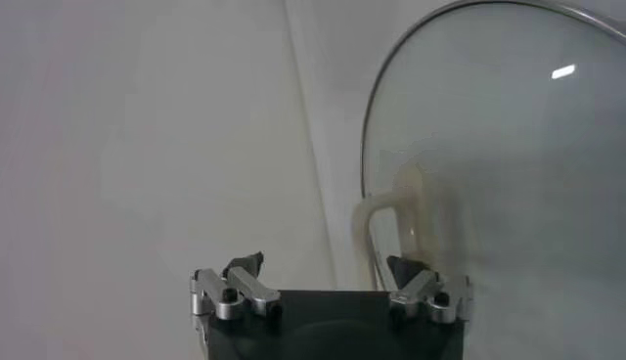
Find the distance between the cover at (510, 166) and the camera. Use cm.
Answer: ~17.6 cm.
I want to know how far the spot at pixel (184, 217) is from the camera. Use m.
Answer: ~0.523 m.
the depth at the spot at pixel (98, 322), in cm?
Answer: ~50.3 cm.
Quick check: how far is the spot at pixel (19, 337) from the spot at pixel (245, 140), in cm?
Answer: ~45.4 cm.
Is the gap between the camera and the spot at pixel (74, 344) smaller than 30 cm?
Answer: No.
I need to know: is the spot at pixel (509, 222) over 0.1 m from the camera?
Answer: Yes.
